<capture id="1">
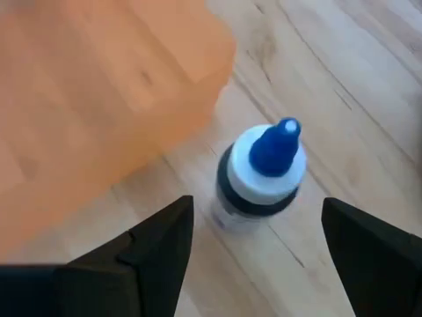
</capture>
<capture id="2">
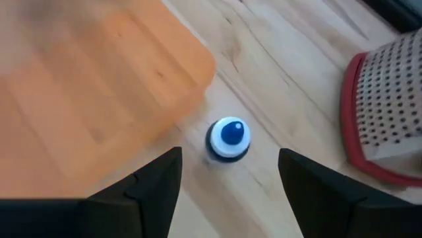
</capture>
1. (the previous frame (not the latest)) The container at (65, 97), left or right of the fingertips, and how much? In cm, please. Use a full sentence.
The lateral offset of the container at (65, 97) from the gripper fingertips is 13.0 centimetres to the left.
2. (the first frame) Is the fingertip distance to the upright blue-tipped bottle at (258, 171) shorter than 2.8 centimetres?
yep
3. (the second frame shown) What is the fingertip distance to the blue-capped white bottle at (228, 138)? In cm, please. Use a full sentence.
The Euclidean distance from the gripper fingertips to the blue-capped white bottle at (228, 138) is 3.6 centimetres.
